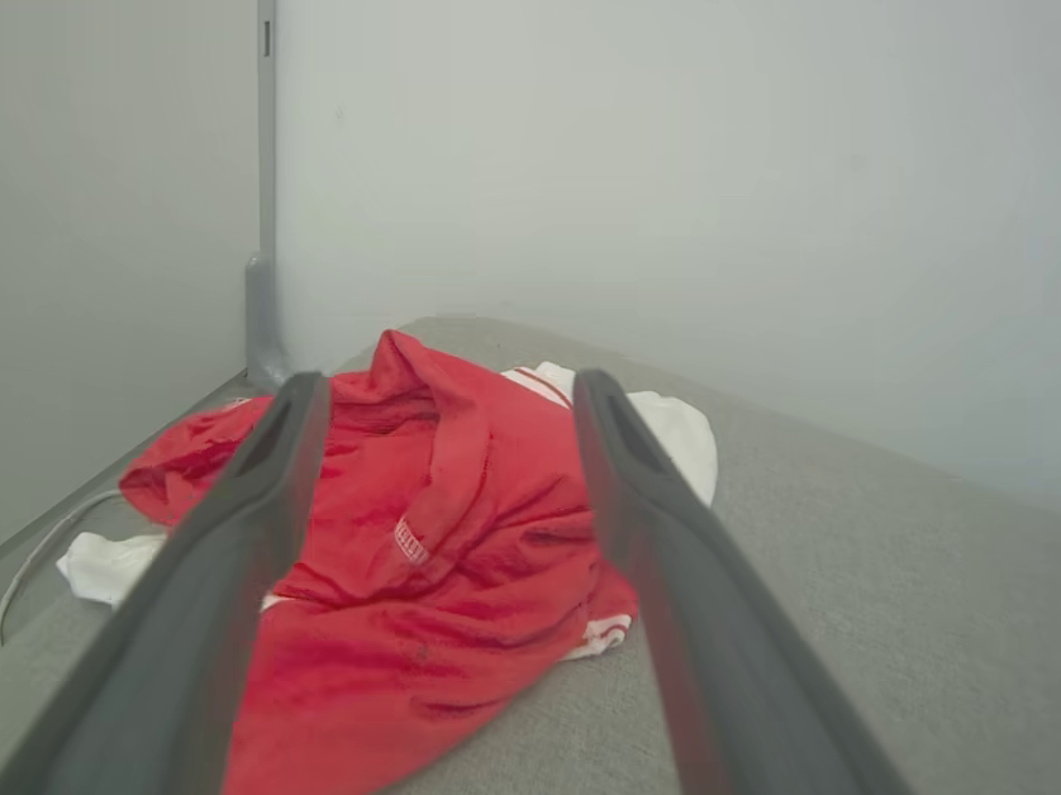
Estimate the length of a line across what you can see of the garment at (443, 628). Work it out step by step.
Real size ≈ 19.1 cm
Endpoints: (399, 779), (517, 384)
Apparent size = √((517 - 399)² + (779 - 384)²) = 412 px
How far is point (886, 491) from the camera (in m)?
0.388
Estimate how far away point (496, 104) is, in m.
0.625
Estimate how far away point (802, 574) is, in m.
0.315
